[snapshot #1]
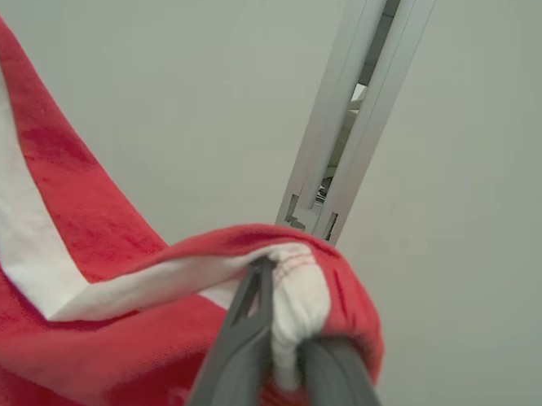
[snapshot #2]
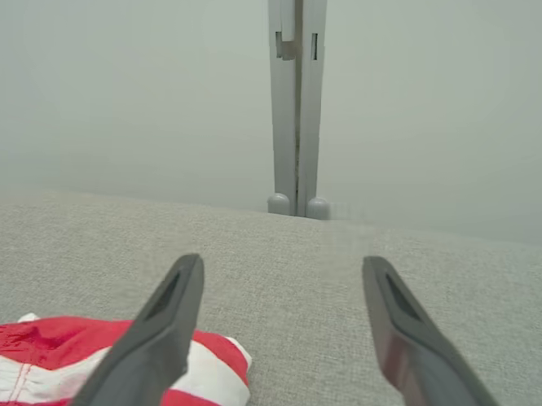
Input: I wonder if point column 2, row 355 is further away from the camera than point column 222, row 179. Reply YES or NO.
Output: NO
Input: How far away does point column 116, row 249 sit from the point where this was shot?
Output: The camera is 35.4 cm from point column 116, row 249.
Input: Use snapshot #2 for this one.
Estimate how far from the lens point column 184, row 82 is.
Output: Looks like 66.4 cm.
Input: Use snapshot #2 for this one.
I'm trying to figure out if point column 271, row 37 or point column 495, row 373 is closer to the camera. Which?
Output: Point column 495, row 373 is in front.
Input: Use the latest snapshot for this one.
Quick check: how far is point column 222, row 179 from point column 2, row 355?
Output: About 55.4 cm, straight-line.
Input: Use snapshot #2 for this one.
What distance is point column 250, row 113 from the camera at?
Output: 66.2 cm.
